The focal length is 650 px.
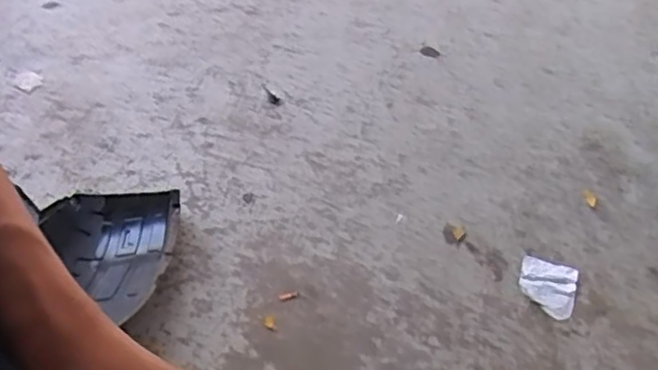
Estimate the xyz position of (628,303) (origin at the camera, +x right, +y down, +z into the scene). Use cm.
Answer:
(74.0, 29.3, 163.7)

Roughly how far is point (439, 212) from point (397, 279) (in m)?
0.242

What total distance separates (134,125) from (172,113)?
0.367ft

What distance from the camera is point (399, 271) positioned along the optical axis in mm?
1626

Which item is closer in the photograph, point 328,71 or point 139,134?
point 139,134

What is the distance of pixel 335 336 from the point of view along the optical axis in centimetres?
148.2

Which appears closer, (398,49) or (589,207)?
(589,207)

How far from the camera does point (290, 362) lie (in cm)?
143.4

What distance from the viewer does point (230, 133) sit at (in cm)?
186.4

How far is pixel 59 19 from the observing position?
6.907ft

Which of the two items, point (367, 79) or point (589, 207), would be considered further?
point (367, 79)

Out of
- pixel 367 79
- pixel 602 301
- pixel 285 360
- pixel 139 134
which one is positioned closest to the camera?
pixel 285 360

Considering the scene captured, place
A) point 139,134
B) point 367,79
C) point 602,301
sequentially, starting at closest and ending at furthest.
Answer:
point 602,301 → point 139,134 → point 367,79

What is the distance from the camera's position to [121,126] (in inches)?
72.25

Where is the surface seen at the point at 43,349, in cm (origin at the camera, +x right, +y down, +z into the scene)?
(-11.8, 6.8, 26.7)

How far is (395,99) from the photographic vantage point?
6.543ft

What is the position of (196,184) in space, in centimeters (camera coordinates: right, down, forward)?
(-35.7, -0.2, 173.8)

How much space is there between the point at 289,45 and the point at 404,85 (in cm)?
39.5

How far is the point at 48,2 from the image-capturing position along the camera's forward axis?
2.146m

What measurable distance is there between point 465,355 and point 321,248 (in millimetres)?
424

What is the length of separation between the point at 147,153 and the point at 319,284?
0.618m

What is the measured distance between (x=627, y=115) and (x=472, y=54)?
1.677 feet

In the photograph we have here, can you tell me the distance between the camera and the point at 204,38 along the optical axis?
6.801 feet
